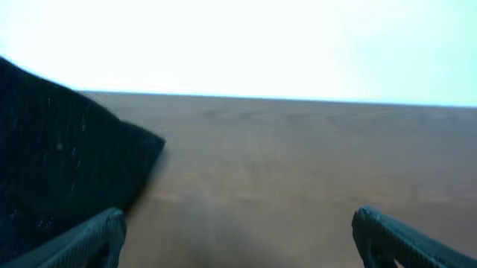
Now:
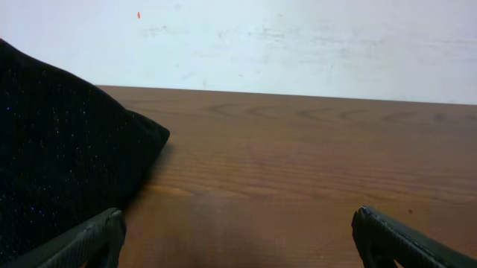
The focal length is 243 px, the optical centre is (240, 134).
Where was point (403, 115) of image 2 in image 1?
[391, 117]
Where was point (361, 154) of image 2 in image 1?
[350, 156]
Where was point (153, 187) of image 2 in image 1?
[151, 192]
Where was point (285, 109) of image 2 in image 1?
[278, 113]
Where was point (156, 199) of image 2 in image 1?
[154, 203]
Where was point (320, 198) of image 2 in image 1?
[310, 200]
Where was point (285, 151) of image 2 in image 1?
[278, 155]
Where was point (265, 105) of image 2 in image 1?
[258, 109]
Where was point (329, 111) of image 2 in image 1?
[320, 114]
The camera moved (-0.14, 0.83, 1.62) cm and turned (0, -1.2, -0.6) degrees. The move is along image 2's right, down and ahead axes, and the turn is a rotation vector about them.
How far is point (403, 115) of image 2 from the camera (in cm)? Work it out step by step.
Same point in image 1: (391, 117)
Lens distortion: small
With the camera's turn undone = (391, 117) rotated by (0, 1.2, 0.6) degrees = (398, 118)
Shift in x = 398 - 403 = -5 px, too small to triangulate
Estimated depth ≈ 57.5 cm
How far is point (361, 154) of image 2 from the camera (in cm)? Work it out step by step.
Same point in image 1: (350, 156)
Lens distortion: small
With the camera's turn undone = (350, 156) rotated by (0, 1.2, 0.6) degrees = (356, 157)
Shift in x = 356 - 361 = -5 px, too small to triangulate
Estimated depth ≈ 42.5 cm
